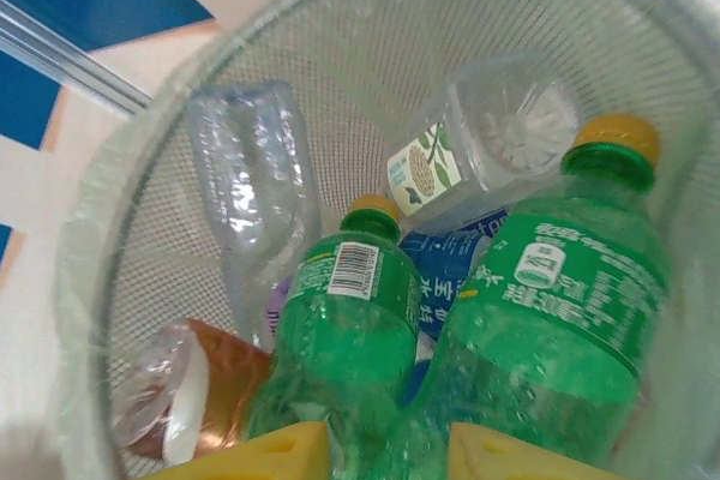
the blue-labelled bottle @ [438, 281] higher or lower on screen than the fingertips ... higher
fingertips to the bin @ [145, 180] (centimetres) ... 20
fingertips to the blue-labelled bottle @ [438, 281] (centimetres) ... 15
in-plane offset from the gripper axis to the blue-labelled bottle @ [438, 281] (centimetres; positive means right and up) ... (3, -4)
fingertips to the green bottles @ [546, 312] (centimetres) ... 5
